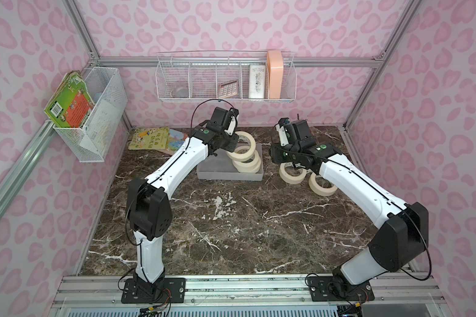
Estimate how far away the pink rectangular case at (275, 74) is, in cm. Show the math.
Endpoints: (275, 50), (275, 98)
True span ≈ 18.1 cm
Span in pixels = 98 - 50 = 48 px
Focal length ≈ 230 px
Distance from the camera = focal length * true span / span in pixels = 230 * 18.1 / 48 = 86.7 cm
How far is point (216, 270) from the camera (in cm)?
79.2
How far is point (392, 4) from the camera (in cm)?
82.6
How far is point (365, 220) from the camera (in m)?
0.906
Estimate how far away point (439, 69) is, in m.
0.746
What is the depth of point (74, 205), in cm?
85.0
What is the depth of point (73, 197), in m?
0.840
